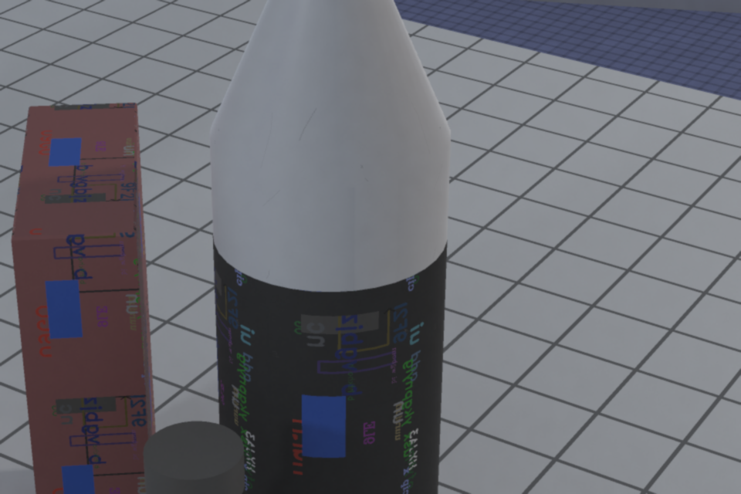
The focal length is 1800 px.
depth to the box at (84, 299):
0.572m
depth to pixel (244, 412):
0.587m
depth to pixel (127, 221):
0.569m
